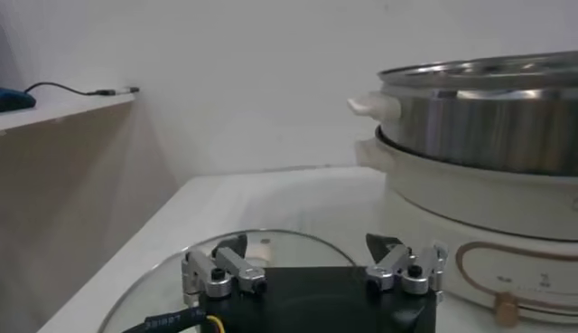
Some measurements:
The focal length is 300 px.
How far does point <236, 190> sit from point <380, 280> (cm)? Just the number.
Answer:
50.2
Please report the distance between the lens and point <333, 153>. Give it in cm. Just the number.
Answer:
69.2
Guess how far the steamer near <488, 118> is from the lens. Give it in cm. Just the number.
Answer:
22.5
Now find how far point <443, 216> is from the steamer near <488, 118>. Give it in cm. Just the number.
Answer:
10.0
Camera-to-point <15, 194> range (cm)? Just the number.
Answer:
77.7
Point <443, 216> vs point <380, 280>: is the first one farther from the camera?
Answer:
yep
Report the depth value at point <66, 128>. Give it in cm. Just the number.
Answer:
70.5
